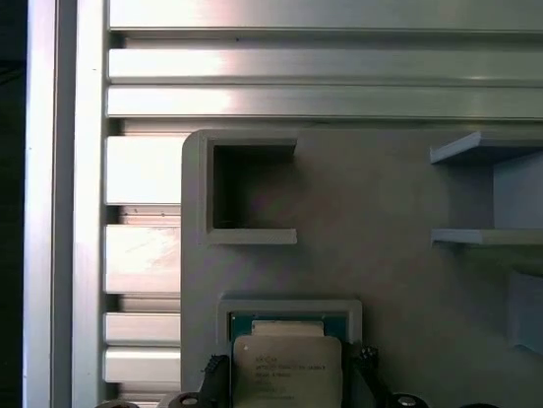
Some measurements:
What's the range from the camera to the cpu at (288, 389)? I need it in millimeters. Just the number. 149
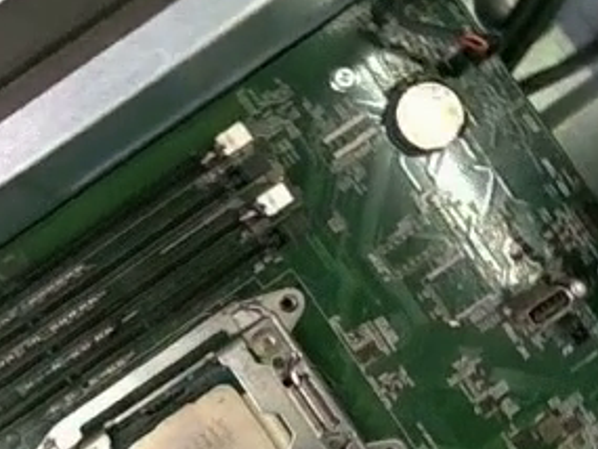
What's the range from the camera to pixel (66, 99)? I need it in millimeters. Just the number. 100
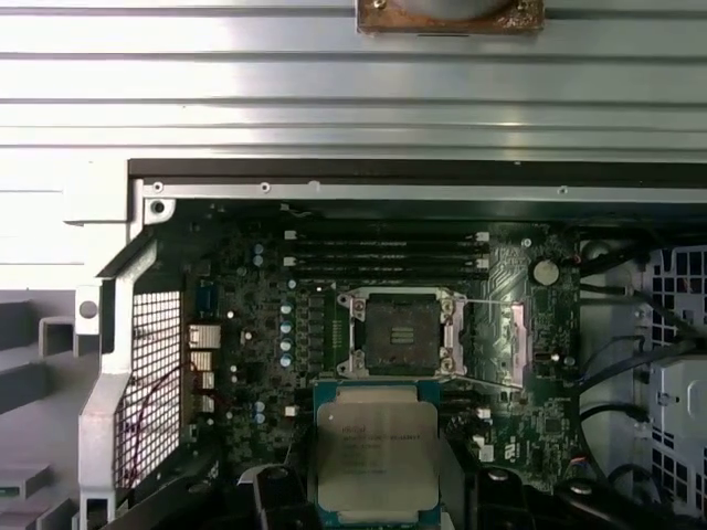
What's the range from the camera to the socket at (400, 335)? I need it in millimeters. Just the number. 348
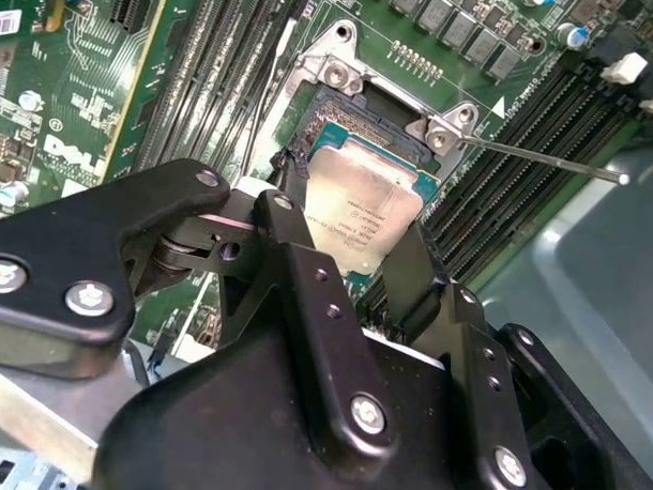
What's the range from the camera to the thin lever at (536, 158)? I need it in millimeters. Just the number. 125
